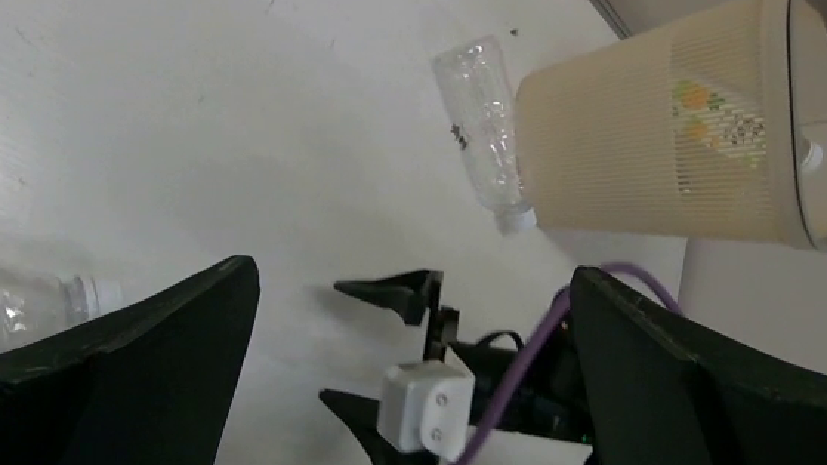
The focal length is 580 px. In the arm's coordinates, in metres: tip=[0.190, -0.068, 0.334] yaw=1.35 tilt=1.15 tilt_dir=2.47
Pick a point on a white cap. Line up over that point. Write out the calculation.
White cap: at (104, 293)
Going straight down, the gripper lands at: (89, 262)
Gap right in the picture ~ 0.010 m
Gap up in the picture ~ -0.020 m
Picture right, in the arm's axes = (cos(yaw), sin(yaw)) = (cos(1.35), sin(1.35)) = (0.219, 0.976)
Picture up, in the arm's axes = (-sin(yaw), cos(yaw)) = (-0.976, 0.219)
Move = gap right * picture right + gap up * picture up = 0.010 * (0.219, 0.976) + (-0.020) * (-0.976, 0.219) = (0.022, 0.005) m
New position = tip + move = (0.190, -0.068) + (0.022, 0.005) = (0.212, -0.063) m
Distance to move = sqrt(0.022**2 + 0.005**2) = 0.023 m
Lined up before moving (within 0.02 m)? 0.023 >= 0.02, so no
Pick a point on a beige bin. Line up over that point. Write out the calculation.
Beige bin: at (716, 125)
Going straight down, the gripper lands at: (89, 262)
Gap right in the picture ~ 0.421 m
Gap up in the picture ~ 0.123 m
Picture right, in the arm's axes = (cos(yaw), sin(yaw)) = (cos(1.35), sin(1.35)) = (0.219, 0.976)
Picture up, in the arm's axes = (-sin(yaw), cos(yaw)) = (-0.976, 0.219)
Move = gap right * picture right + gap up * picture up = 0.421 * (0.219, 0.976) + 0.123 * (-0.976, 0.219) = (-0.028, 0.438) m
New position = tip + move = (0.190, -0.068) + (-0.028, 0.438) = (0.162, 0.370) m
Distance to move = sqrt((-0.028)**2 + 0.438**2) = 0.439 m
Lined up before moving (within 0.02 m)? 0.439 >= 0.02, so no
